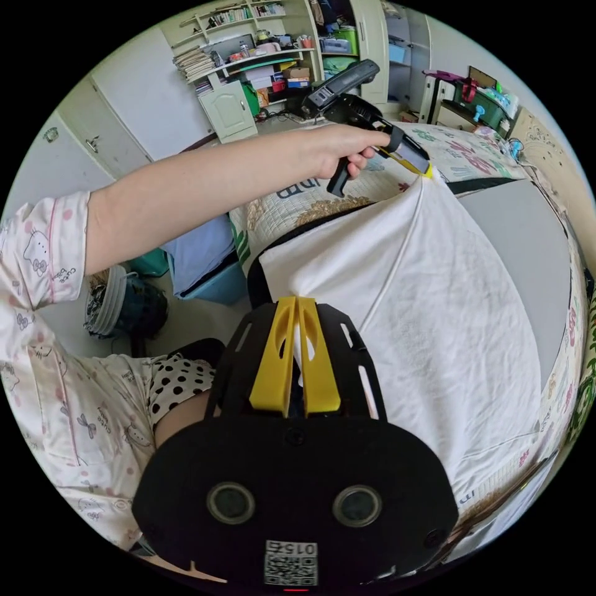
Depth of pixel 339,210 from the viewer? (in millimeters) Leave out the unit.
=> 279
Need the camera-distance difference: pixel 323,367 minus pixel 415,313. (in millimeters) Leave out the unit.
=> -119
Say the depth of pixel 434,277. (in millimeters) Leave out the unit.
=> 196
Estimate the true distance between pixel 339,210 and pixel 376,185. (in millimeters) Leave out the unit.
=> 121
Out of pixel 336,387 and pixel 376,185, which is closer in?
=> pixel 336,387
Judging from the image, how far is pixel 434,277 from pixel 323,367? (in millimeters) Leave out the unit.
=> 229
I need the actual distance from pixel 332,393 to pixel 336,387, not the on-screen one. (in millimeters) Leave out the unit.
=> 3
